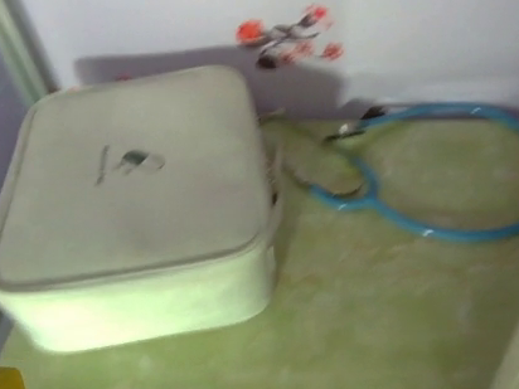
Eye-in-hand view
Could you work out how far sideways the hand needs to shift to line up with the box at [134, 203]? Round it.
Left by 11 centimeters
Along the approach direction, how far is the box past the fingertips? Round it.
28 centimeters
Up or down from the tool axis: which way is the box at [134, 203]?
Down
